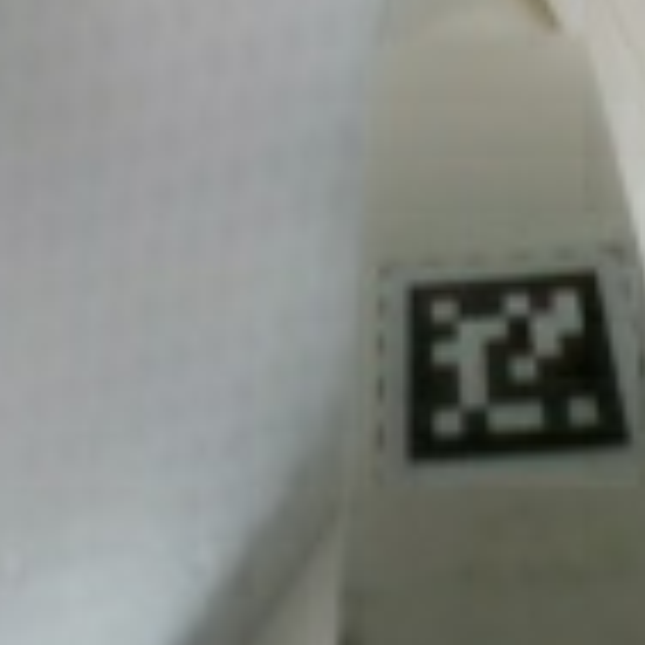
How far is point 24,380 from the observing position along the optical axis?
206 mm

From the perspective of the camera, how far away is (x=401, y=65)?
0.416 feet

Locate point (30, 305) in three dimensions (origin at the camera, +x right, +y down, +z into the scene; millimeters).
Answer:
(-51, -2, 202)

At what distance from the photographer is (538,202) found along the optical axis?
10.5cm

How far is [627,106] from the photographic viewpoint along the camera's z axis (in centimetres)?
15.3

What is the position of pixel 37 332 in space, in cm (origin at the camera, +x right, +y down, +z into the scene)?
(-5.0, 0.1, 20.3)

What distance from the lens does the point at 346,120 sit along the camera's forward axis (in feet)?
0.61

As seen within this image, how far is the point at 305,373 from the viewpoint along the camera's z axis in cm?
20.0

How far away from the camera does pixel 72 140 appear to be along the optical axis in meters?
0.19

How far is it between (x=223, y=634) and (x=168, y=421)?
28 millimetres

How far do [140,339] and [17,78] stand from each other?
0.107 feet

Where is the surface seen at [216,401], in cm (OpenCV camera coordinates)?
(-1.9, 0.8, 20.3)

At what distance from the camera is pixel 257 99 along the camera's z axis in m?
0.19

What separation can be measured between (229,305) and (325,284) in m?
0.02

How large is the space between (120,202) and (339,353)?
4.1 cm

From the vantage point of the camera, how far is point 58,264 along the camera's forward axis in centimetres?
19.9
